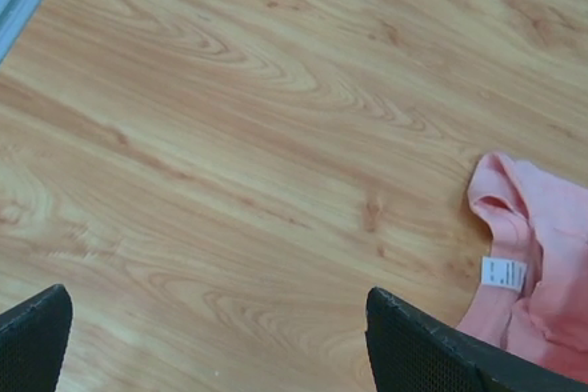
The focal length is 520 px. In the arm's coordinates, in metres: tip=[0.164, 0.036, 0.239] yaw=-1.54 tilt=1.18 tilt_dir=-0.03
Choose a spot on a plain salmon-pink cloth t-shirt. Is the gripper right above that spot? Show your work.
Plain salmon-pink cloth t-shirt: pixel (568, 316)
Going straight down, the gripper lands at: (173, 362)
Error right in the picture ~ 0.301 m
Error up in the picture ~ 0.037 m
Picture right, in the arm's axes = (cos(yaw), sin(yaw)) = (cos(-1.54), sin(-1.54)) = (0.031, -1.000)
Picture up, in the arm's axes = (-sin(yaw), cos(yaw)) = (1.000, 0.031)
Move = error right * picture right + error up * picture up = 0.301 * (0.031, -1.000) + 0.037 * (1.000, 0.031) = (0.046, -0.300) m
Target = tip + move = (0.164, 0.036) + (0.046, -0.300) = (0.210, -0.264) m
Length of the move = sqrt(0.046**2 + (-0.300)**2) = 0.304 m
Lined up (within 0.02 m)? 0.304 >= 0.02, so no
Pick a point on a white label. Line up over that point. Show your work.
White label: pixel (500, 272)
Going straight down, the gripper lands at: (173, 362)
Error right in the picture ~ 0.263 m
Error up in the picture ~ 0.075 m
Picture right, in the arm's axes = (cos(yaw), sin(yaw)) = (cos(-1.54), sin(-1.54)) = (0.031, -1.000)
Picture up, in the arm's axes = (-sin(yaw), cos(yaw)) = (1.000, 0.031)
Move = error right * picture right + error up * picture up = 0.263 * (0.031, -1.000) + 0.075 * (1.000, 0.031) = (0.083, -0.261) m
Target = tip + move = (0.164, 0.036) + (0.083, -0.261) = (0.247, -0.225) m
Length of the move = sqrt(0.083**2 + (-0.261)**2) = 0.274 m
Lined up before moving (within 0.02 m)? 0.274 >= 0.02, so no
